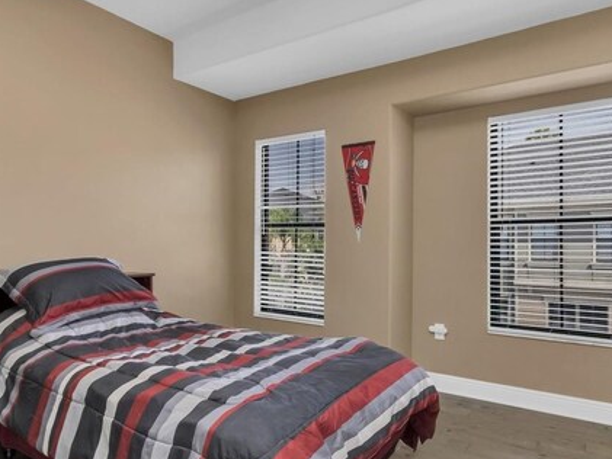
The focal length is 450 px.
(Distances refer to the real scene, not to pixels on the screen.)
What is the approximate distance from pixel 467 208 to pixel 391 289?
912 millimetres

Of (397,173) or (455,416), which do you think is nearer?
(455,416)

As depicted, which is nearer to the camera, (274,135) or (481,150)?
(481,150)

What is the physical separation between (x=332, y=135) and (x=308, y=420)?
292 centimetres

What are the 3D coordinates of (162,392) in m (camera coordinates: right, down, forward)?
(-0.51, 0.59, 1.60)

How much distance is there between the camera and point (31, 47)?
3118 mm

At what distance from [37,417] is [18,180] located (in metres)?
1.74

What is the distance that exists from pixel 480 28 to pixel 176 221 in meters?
2.81

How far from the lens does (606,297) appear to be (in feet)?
10.2

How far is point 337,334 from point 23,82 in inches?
118

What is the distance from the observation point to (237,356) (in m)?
2.10

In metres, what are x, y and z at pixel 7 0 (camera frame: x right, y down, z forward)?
(-1.91, -1.46, 3.02)

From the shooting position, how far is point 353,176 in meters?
3.83

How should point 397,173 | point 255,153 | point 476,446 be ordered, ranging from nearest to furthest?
point 476,446
point 397,173
point 255,153

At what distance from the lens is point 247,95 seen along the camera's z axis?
176 inches

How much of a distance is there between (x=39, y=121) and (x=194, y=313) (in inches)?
77.3

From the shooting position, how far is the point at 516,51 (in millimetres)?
3116

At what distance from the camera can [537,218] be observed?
3405mm

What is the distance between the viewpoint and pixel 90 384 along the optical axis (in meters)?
1.77

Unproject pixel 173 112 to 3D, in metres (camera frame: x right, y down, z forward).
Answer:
(-1.15, -1.02, 4.03)

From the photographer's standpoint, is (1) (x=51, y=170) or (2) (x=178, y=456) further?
(1) (x=51, y=170)

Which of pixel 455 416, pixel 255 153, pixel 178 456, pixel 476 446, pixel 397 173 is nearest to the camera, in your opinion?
pixel 178 456

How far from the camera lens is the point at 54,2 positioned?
325 cm
